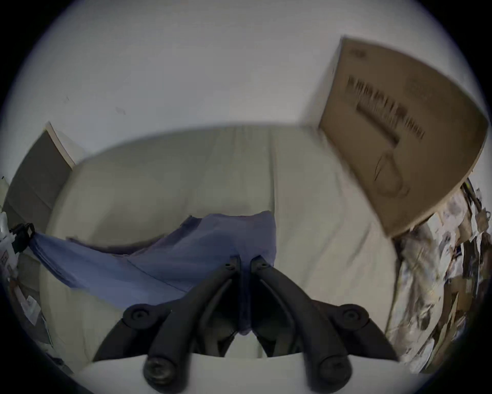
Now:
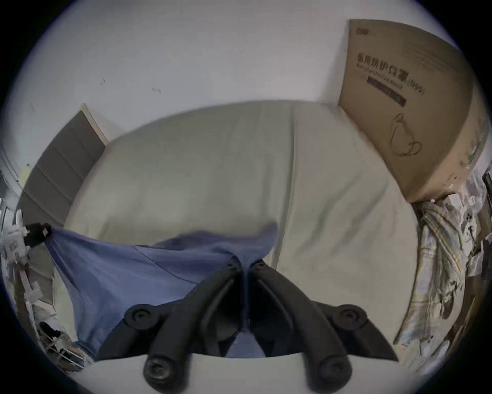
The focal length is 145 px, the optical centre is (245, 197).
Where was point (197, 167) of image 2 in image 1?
[161, 227]
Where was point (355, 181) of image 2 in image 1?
[338, 236]
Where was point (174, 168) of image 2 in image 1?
[135, 223]
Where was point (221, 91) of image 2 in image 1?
[189, 111]
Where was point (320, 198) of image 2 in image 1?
[300, 266]
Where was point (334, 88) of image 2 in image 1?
[316, 108]
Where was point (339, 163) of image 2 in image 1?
[322, 214]
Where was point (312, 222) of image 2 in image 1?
hidden
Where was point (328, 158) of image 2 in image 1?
[311, 209]
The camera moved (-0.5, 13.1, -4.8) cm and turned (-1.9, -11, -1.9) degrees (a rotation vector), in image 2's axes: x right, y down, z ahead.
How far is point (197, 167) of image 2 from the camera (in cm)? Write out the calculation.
Same point in image 1: (161, 227)
Lens distortion: too large to triangulate
Depth by eye ≈ 37.2 cm
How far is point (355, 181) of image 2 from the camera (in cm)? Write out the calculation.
Same point in image 1: (338, 236)
Lens distortion: too large to triangulate
Depth by eye ≈ 29.6 cm
